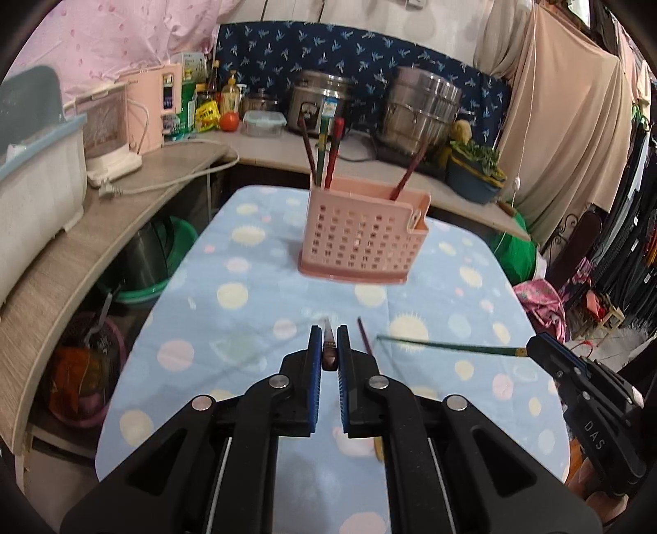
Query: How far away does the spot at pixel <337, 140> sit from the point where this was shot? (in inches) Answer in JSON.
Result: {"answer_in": 9.4}
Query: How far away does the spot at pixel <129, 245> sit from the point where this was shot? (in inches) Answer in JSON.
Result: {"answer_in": 17.6}
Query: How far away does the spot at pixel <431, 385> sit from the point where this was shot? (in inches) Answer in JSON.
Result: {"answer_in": 11.2}
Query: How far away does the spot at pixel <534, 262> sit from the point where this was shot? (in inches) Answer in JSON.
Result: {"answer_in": 35.7}
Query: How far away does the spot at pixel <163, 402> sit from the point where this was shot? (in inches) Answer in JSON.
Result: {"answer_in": 8.0}
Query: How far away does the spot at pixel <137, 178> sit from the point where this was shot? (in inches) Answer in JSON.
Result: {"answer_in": 15.7}
